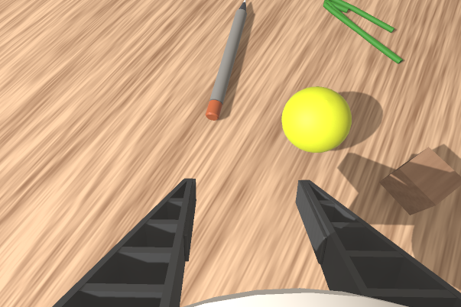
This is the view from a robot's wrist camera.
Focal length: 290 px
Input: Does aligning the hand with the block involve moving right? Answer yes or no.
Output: yes
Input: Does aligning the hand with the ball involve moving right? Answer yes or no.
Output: yes
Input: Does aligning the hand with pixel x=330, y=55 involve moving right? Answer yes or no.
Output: yes
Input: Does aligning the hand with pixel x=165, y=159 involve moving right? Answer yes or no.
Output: no
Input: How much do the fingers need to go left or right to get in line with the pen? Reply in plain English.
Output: The lateral offset of the pen from the gripper fingertips is 0.005 m left.
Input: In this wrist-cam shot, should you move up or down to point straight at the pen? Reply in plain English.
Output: To line up on the pen, the camera view shows the gripper should go up.
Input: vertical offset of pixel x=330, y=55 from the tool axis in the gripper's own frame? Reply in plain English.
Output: Aligning the fingers with pixel x=330, y=55, as seen in the wrist camera, takes a vertical move of 0.025 m up.
